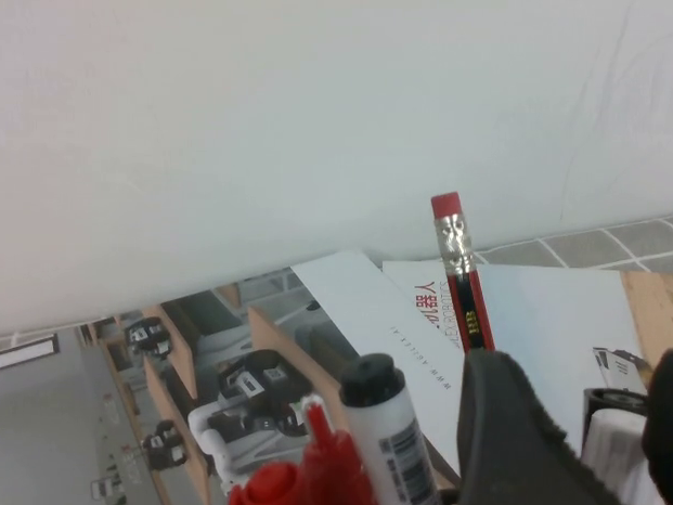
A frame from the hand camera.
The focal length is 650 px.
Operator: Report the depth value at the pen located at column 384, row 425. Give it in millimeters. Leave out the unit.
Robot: 153
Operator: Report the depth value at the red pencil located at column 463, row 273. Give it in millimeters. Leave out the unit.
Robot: 164
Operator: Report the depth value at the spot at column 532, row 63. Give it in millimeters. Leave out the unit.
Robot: 395
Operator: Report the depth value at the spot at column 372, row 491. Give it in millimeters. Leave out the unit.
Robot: 157
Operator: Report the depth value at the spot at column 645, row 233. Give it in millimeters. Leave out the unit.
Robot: 480
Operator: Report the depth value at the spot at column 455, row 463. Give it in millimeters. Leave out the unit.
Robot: 269
